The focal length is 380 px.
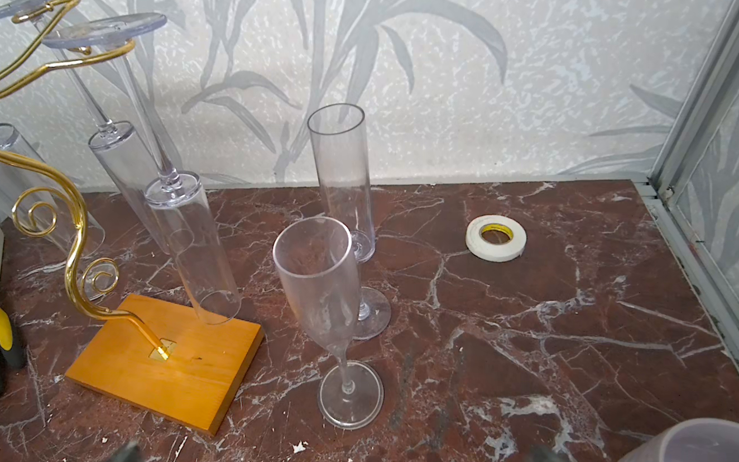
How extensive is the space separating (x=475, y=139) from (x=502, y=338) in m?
0.312

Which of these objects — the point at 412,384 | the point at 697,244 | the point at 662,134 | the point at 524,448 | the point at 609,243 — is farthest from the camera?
the point at 662,134

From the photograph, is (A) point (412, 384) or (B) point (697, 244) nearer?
(A) point (412, 384)

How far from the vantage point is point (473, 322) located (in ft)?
1.459

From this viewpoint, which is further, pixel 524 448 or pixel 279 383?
pixel 279 383

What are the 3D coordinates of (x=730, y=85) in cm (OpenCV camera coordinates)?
(43.0, -16.2, 50.8)

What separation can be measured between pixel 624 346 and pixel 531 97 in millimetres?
331

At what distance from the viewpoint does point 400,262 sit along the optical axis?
516 millimetres

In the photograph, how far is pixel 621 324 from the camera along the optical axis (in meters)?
0.431

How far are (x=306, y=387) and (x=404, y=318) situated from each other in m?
0.138

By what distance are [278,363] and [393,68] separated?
412 millimetres

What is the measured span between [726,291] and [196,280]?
615mm

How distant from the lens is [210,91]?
0.604 m

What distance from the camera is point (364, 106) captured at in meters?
0.601

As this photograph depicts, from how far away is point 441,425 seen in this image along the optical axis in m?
0.369

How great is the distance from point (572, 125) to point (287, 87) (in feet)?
1.421

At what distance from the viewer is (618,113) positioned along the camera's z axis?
1.894 ft

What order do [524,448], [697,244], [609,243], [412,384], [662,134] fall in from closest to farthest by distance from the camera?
[524,448]
[412,384]
[609,243]
[697,244]
[662,134]

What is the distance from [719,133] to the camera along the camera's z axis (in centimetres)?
53.5

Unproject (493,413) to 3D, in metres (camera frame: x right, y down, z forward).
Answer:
(0.118, 0.166, 0.374)

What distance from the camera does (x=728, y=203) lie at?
1.710 feet

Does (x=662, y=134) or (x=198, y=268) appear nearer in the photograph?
(x=198, y=268)

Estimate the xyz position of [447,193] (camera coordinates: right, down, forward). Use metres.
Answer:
(0.118, -0.054, 0.607)
